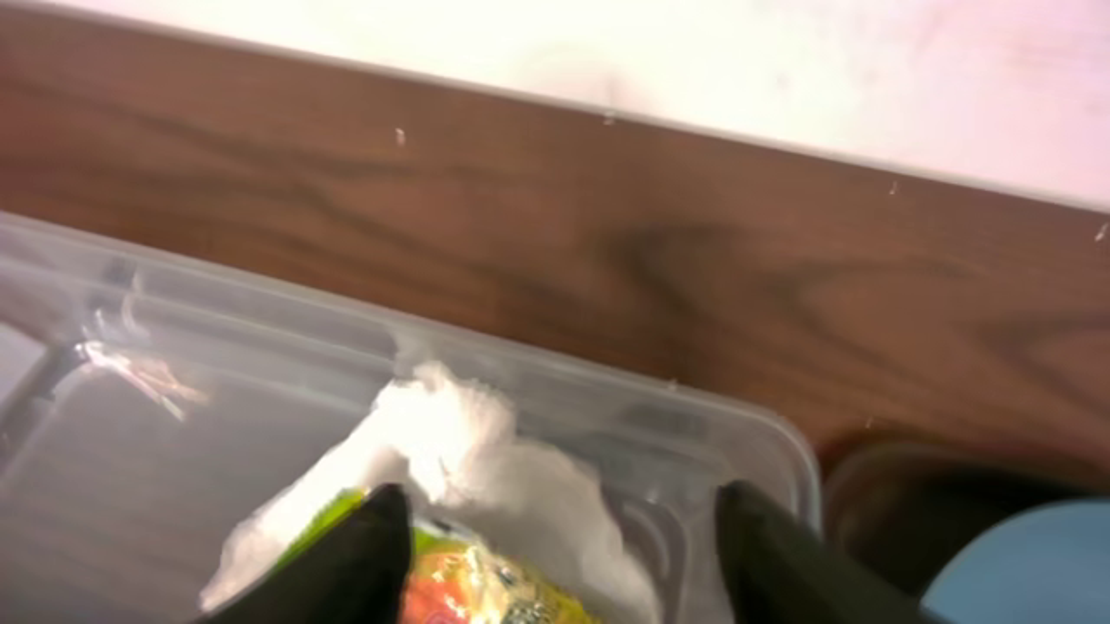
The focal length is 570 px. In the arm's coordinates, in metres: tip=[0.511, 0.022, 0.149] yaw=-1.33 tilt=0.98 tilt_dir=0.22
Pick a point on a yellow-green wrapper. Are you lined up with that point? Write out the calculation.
Yellow-green wrapper: pixel (455, 588)
Going straight down, the gripper lands at: (543, 574)
Error right in the image ≈ -0.030 m
Error up in the image ≈ -0.005 m
Image right, in the arm's axes = (cos(yaw), sin(yaw)) = (cos(-1.33), sin(-1.33)) = (0.238, -0.971)
Image up, in the arm's axes = (-sin(yaw), cos(yaw)) = (0.971, 0.238)
Move = error right · image right + error up · image up = -0.030 · (0.238, -0.971) + (-0.005) · (0.971, 0.238) = (-0.012, 0.028) m
Goal = tip + move = (0.511, 0.022) + (-0.012, 0.028) = (0.499, 0.050) m
Distance to move = √((-0.012)² + 0.028²) = 0.030 m
Lined up (within 0.02 m)? 0.030 ≥ 0.02, so no
